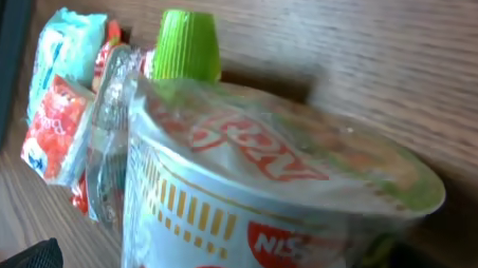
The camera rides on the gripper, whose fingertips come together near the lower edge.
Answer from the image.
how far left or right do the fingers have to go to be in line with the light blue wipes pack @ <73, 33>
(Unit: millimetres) Left by 126mm.
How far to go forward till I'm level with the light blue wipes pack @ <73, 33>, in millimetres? Approximately 218mm.
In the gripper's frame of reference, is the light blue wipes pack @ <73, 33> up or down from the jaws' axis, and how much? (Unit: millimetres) Up by 29mm.
